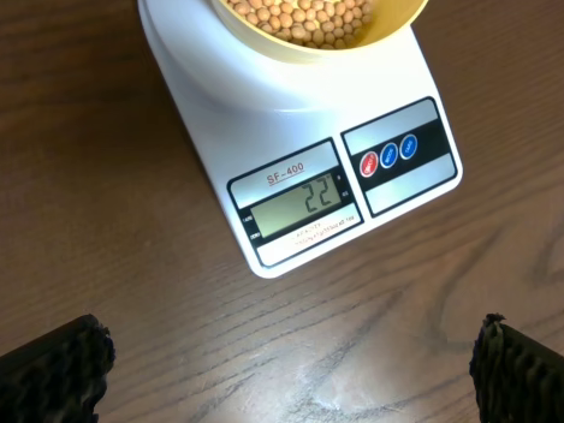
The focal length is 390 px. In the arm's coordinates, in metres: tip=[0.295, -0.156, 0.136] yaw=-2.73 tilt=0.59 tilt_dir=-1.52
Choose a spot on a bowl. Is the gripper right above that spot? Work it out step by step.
Bowl: at (271, 45)
Where the gripper would land: (241, 283)
Error right in the image ≈ 0.004 m
Error up in the image ≈ 0.109 m
Image right, in the arm's axes = (cos(yaw), sin(yaw)) = (cos(-2.73), sin(-2.73)) = (-0.916, -0.400)
Image up, in the arm's axes = (-sin(yaw), cos(yaw)) = (0.400, -0.916)
Move = error right × image right + error up × image up = 0.004 × (-0.916, -0.400) + 0.109 × (0.400, -0.916) = (0.040, -0.101) m
Target = tip + move = (0.295, -0.156) + (0.040, -0.101) = (0.335, -0.257) m
Length of the move = √(0.040² + (-0.101)²) = 0.109 m
Lined up (within 0.02 m)? 0.109 ≥ 0.02, so no
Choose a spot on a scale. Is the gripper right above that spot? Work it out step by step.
Scale: at (324, 139)
Where the gripper would land: (241, 283)
Error right in the image ≈ 0.044 m
Error up in the image ≈ 0.084 m
Image right, in the arm's axes = (cos(yaw), sin(yaw)) = (cos(-2.73), sin(-2.73)) = (-0.916, -0.400)
Image up, in the arm's axes = (-sin(yaw), cos(yaw)) = (0.400, -0.916)
Move = error right × image right + error up × image up = 0.044 × (-0.916, -0.400) + 0.084 × (0.400, -0.916) = (-0.007, -0.095) m
Target = tip + move = (0.295, -0.156) + (-0.007, -0.095) = (0.288, -0.251) m
Length of the move = √((-0.007)² + (-0.095)²) = 0.095 m
Lined up (within 0.02 m)? 0.095 ≥ 0.02, so no
